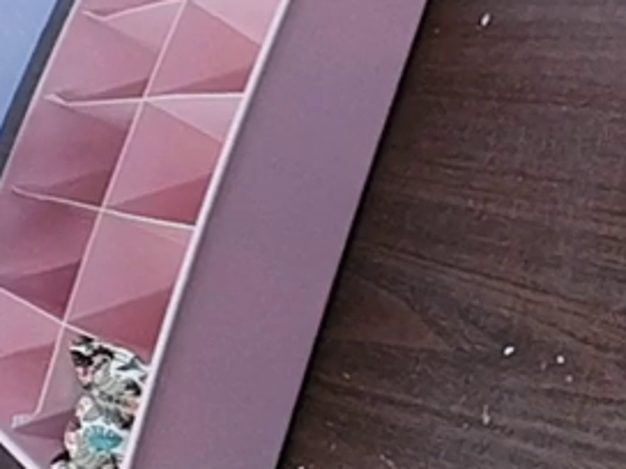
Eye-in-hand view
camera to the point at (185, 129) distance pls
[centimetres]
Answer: Roughly 40.2 cm.
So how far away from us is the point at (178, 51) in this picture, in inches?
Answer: 15.6 in.
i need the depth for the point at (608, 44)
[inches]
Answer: I'd estimate 11.2 in.
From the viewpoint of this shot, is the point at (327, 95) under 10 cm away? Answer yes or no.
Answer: No.
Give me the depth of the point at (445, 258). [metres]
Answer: Roughly 0.307 m from the viewpoint.
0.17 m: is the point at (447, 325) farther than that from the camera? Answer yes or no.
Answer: Yes.
